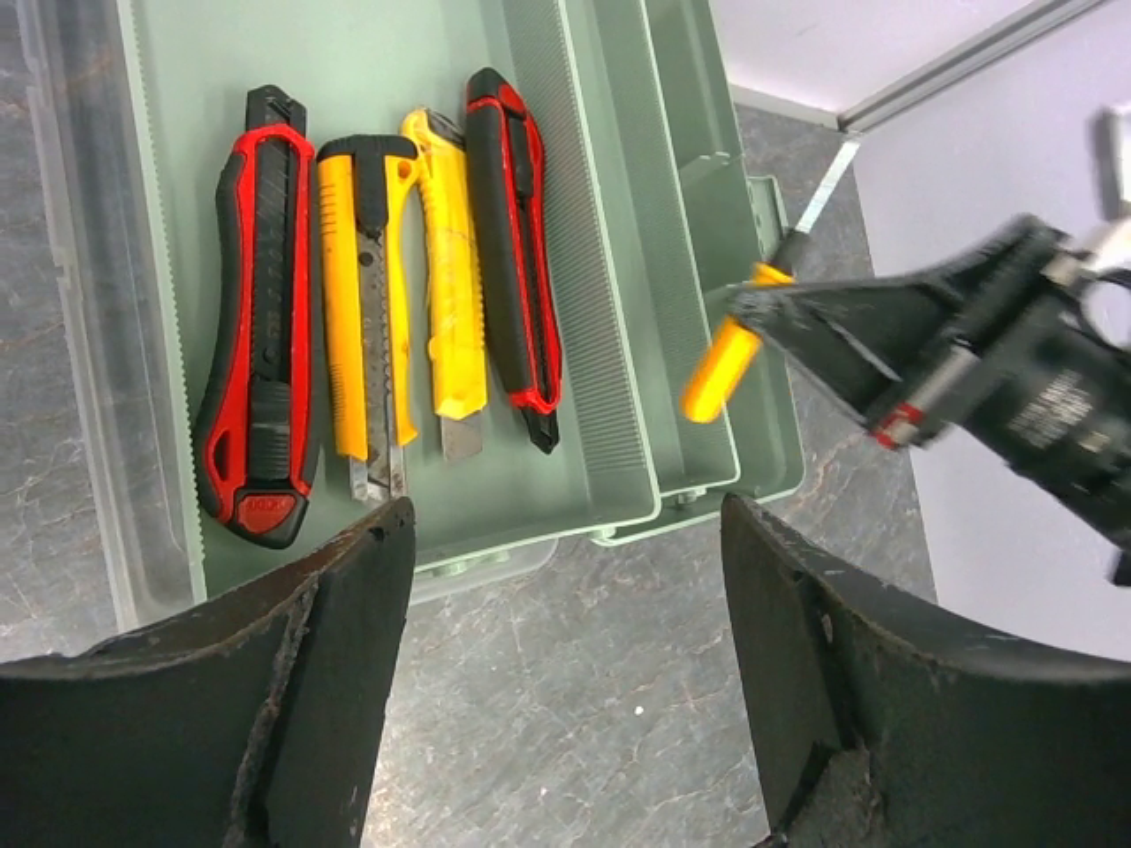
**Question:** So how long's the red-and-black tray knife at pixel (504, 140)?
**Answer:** around 151 mm

